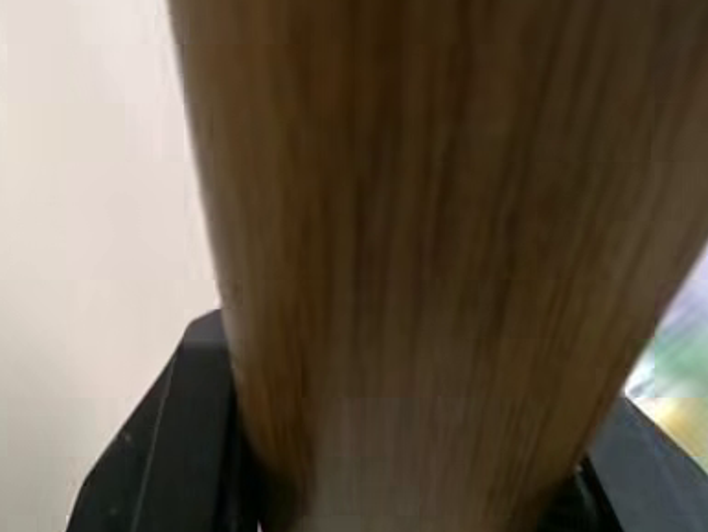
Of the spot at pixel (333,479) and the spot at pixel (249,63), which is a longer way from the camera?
The spot at pixel (333,479)
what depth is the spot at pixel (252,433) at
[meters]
0.064 m
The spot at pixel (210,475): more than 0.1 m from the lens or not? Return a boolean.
False
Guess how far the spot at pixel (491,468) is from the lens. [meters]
0.062 m
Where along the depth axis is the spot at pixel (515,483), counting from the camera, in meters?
0.064 m
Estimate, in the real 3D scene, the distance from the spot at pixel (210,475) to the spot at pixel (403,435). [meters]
0.016 m
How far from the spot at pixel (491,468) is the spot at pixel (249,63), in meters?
0.039 m
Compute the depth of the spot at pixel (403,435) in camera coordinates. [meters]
0.058 m
